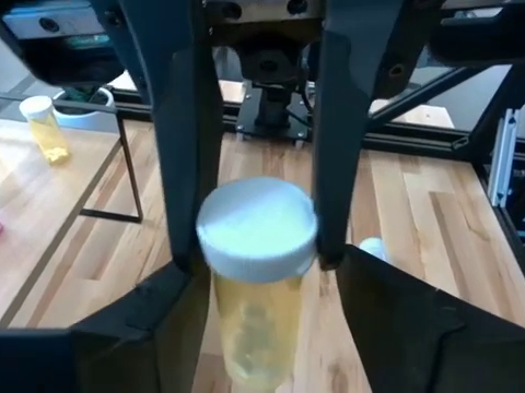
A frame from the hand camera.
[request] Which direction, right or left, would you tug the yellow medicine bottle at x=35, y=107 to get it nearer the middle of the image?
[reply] right
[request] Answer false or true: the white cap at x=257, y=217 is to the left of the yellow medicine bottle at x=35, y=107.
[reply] false
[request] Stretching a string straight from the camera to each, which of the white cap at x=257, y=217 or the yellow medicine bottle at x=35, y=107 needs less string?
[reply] the white cap
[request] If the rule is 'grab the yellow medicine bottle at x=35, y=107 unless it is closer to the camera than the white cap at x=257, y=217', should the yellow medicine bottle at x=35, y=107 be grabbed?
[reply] yes
